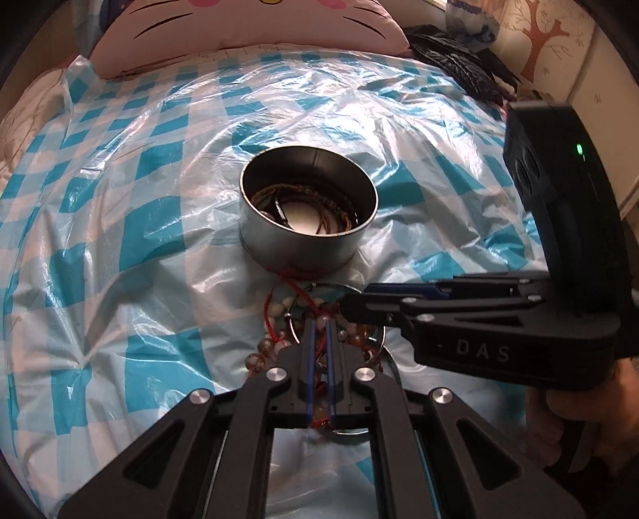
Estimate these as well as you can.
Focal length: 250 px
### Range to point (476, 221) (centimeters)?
approximately 22.8 centimeters

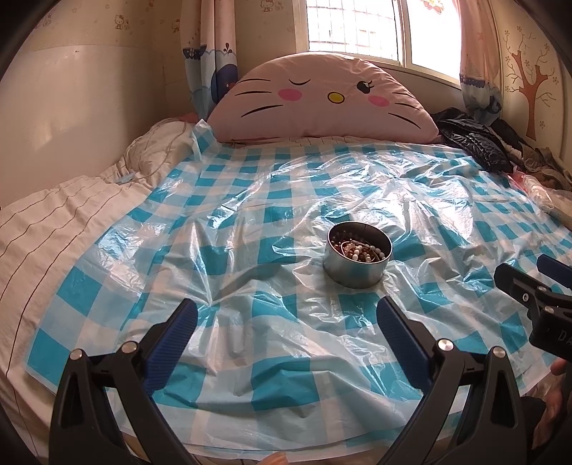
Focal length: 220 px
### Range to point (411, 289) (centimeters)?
approximately 27.1 centimeters

